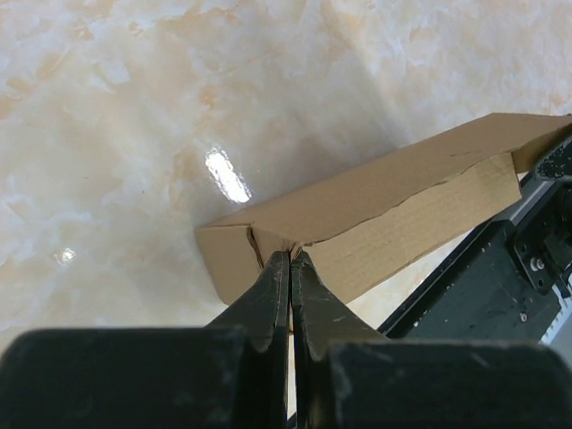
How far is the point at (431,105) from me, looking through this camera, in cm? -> about 34.2 centimeters
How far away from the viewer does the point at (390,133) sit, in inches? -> about 12.6 inches
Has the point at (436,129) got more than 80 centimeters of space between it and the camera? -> no
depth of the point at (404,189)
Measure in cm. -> about 16.0 centimeters
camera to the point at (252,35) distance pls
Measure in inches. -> about 10.7 inches
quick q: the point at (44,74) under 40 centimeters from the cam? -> yes
